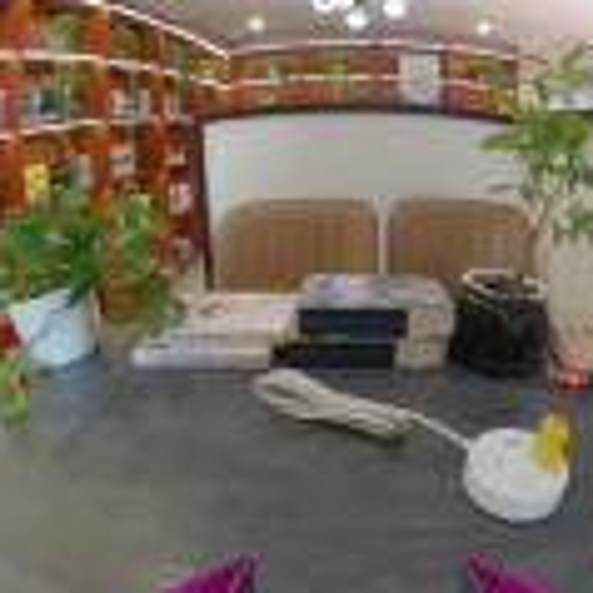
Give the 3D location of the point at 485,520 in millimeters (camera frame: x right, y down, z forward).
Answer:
(163, 189, 315)

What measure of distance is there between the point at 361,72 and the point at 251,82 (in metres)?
1.226

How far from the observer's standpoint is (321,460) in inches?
16.15

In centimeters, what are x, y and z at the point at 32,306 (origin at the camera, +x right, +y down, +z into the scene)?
(-42.0, -0.9, 60.1)

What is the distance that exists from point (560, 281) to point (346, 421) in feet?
2.955

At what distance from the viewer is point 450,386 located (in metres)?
0.521

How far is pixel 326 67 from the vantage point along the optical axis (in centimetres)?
443.9

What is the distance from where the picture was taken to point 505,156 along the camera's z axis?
4.820 feet

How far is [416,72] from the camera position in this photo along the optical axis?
1.488 metres

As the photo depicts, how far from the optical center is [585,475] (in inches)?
13.55

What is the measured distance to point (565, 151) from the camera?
0.476m

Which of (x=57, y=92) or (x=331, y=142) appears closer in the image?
(x=331, y=142)

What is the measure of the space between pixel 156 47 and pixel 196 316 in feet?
10.579

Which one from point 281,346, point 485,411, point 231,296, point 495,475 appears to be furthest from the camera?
point 231,296

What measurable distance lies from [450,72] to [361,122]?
11.727ft

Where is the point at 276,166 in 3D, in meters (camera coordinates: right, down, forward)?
(-0.084, -0.500, 1.619)

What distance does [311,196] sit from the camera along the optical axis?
163.4 centimetres

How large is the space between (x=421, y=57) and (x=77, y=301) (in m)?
1.488

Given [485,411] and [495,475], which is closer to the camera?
[495,475]

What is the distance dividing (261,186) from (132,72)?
6.486 feet

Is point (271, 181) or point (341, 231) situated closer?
point (341, 231)

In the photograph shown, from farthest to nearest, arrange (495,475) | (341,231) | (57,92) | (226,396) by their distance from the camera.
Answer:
(57,92)
(341,231)
(226,396)
(495,475)

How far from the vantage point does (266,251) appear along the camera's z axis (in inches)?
44.02
